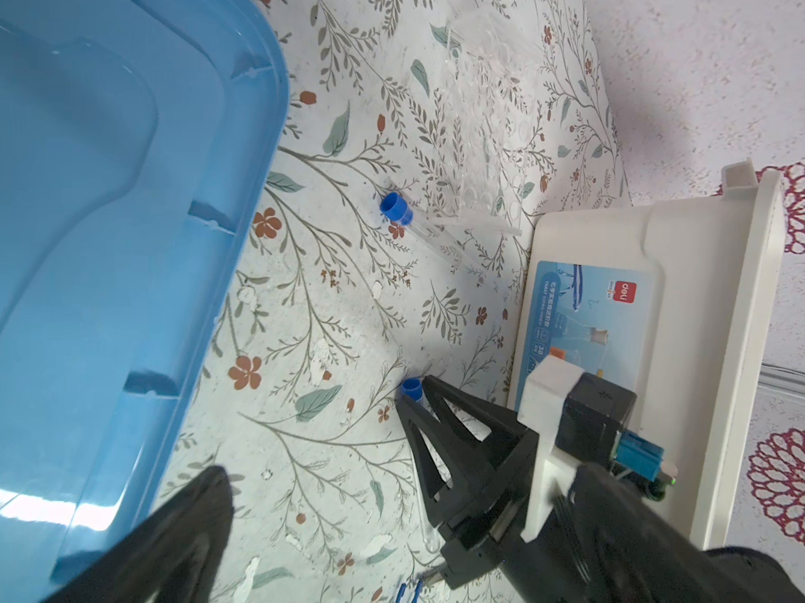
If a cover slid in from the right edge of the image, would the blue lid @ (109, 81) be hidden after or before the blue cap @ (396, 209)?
after
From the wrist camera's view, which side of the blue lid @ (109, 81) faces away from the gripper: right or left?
left
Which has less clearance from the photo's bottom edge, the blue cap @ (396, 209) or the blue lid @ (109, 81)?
the blue cap
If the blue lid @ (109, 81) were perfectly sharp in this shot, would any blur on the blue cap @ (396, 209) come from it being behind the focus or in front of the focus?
behind the focus
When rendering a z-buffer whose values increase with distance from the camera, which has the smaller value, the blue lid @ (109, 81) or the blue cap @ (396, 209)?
the blue lid
